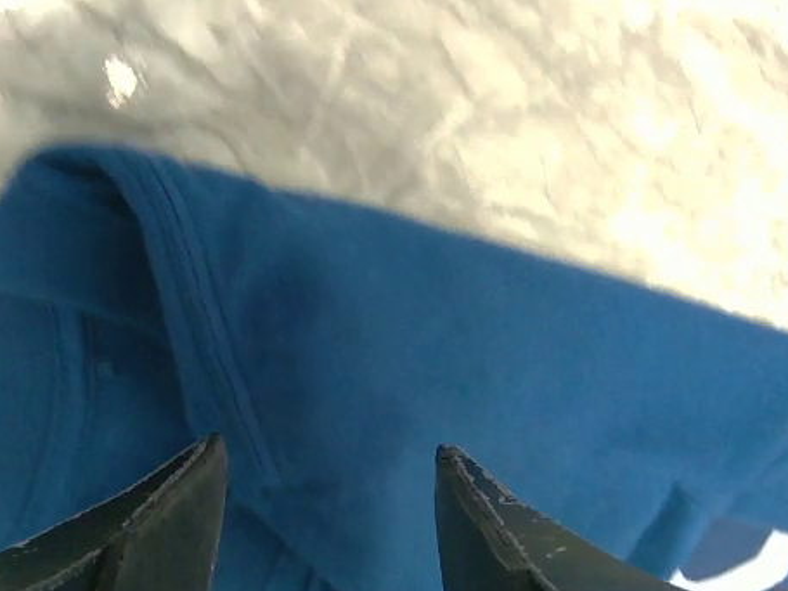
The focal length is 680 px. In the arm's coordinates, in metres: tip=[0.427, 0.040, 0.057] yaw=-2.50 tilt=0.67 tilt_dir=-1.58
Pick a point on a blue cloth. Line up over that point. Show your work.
Blue cloth: pixel (153, 302)
Spot straight below the gripper: (284, 408)
Offset right in the picture ≈ -0.029 m
Offset up in the picture ≈ 0.028 m
Picture right, in the arm's axes = (cos(yaw), sin(yaw)) = (cos(-2.50), sin(-2.50)) = (-0.801, -0.598)
Picture up, in the arm's axes = (-sin(yaw), cos(yaw)) = (0.598, -0.801)
Move = offset right · picture right + offset up · picture up = -0.029 · (-0.801, -0.598) + 0.028 · (0.598, -0.801) = (0.040, -0.005) m
Goal = tip + move = (0.427, 0.040) + (0.040, -0.005) = (0.467, 0.035) m
Distance to move = √(0.040² + (-0.005)²) = 0.040 m
Already lined up (within 0.02 m)? 0.040 ≥ 0.02, so no
